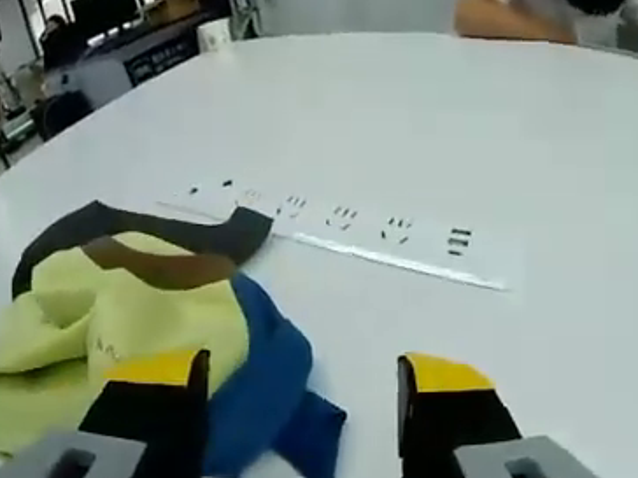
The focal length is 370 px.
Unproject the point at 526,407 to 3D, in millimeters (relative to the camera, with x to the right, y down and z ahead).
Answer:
(105, 89, 152)

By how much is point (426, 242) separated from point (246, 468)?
0.20 m

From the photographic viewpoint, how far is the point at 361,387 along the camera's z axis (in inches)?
7.78

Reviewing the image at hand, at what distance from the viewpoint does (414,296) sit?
242mm

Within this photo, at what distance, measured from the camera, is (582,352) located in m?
0.16

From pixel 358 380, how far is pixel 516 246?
14.7 cm

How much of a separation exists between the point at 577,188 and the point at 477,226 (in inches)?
4.15

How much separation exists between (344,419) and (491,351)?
0.09 m

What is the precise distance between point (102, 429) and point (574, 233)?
290 millimetres

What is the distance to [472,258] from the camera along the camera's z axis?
252 millimetres

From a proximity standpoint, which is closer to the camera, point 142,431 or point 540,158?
point 142,431

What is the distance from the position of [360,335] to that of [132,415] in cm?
17.3

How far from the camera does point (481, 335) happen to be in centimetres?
19.9

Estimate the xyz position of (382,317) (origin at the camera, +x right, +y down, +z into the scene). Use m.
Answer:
(0.042, 0.052, 0.236)

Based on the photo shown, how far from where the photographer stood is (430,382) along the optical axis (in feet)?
0.29

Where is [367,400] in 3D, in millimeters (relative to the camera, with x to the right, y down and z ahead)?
(28, 90, 190)

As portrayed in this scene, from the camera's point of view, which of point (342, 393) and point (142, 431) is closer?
point (142, 431)

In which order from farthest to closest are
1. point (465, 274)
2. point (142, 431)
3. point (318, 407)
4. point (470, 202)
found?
point (470, 202) → point (465, 274) → point (318, 407) → point (142, 431)

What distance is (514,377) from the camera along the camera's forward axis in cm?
16.9

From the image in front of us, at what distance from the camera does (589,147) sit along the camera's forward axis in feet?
0.98

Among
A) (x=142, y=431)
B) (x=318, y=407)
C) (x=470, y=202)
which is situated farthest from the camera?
(x=470, y=202)

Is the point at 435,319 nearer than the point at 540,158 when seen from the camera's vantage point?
Yes

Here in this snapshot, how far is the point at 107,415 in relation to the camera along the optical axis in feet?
0.23
